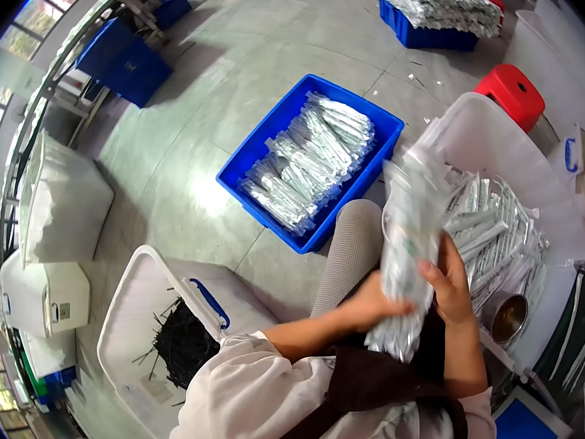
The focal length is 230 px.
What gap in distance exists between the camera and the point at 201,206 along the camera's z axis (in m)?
1.041

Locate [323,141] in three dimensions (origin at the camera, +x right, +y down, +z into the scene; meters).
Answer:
(0.108, -0.279, 0.790)

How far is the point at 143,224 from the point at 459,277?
138.7 centimetres

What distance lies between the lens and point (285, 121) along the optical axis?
83.5 centimetres

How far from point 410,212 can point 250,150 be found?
0.675 m

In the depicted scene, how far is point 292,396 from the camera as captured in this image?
0.152 metres

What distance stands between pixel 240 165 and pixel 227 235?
32.0cm

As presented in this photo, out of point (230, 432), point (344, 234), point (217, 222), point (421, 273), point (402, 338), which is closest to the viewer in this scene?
point (230, 432)

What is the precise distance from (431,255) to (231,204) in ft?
2.871

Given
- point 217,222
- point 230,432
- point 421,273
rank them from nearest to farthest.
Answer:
point 230,432 → point 421,273 → point 217,222

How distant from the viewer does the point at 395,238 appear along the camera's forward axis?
250 mm

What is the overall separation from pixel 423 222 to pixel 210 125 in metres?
1.159

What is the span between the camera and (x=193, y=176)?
3.500 ft

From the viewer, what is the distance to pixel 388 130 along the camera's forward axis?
0.716 m

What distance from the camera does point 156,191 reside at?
1123 millimetres

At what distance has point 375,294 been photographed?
11.01 inches

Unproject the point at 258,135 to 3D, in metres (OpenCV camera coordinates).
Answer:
(-0.122, -0.297, 0.778)

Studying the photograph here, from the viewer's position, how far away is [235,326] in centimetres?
56.2

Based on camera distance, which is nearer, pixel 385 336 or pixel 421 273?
pixel 421 273

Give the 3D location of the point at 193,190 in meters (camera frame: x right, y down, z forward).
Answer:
(-0.489, -0.148, 1.064)

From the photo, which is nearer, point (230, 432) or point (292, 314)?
point (230, 432)

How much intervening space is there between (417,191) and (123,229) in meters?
1.481

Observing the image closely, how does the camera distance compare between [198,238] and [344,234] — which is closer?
[344,234]
